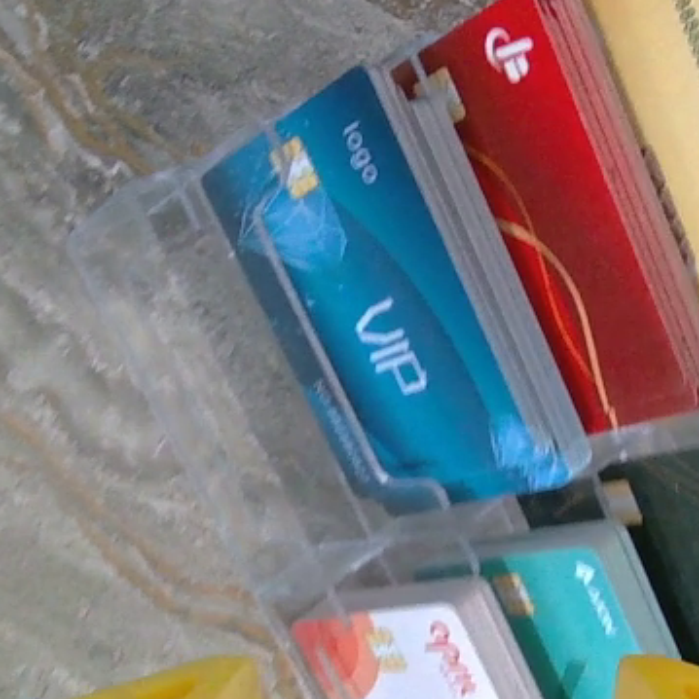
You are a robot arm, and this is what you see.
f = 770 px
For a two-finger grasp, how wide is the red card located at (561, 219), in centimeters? 2.5 cm
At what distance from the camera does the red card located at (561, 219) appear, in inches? 6.2 in
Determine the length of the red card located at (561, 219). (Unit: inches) 3.5 in
